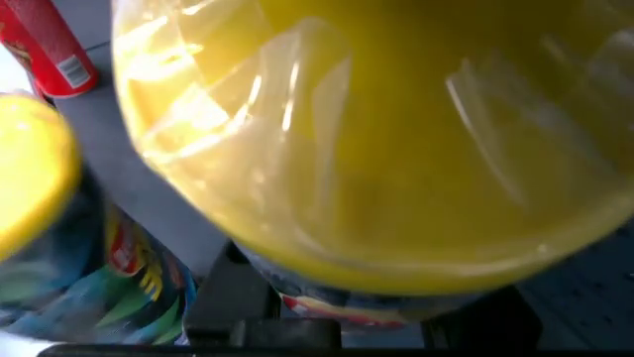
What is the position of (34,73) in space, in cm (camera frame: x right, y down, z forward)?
(-30.9, -11.6, 35.9)

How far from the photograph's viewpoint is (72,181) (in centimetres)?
8.6

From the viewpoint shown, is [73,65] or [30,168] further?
[73,65]

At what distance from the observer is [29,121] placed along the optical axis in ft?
0.30

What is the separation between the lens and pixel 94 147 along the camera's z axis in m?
0.35

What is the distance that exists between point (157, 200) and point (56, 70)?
0.646 ft

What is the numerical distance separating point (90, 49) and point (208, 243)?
35.0cm

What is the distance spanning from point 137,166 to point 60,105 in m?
0.14

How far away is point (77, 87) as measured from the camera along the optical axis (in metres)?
0.38

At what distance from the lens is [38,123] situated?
0.09 meters

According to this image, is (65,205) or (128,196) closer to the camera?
(65,205)

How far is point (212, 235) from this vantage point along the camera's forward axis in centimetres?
29.8

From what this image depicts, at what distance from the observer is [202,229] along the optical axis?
30.1 centimetres

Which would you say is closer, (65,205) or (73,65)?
(65,205)

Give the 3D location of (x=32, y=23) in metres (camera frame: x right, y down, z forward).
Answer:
(-0.274, -0.152, 0.318)

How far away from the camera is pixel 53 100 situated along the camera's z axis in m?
0.38

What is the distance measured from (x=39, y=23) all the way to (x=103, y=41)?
0.454 ft
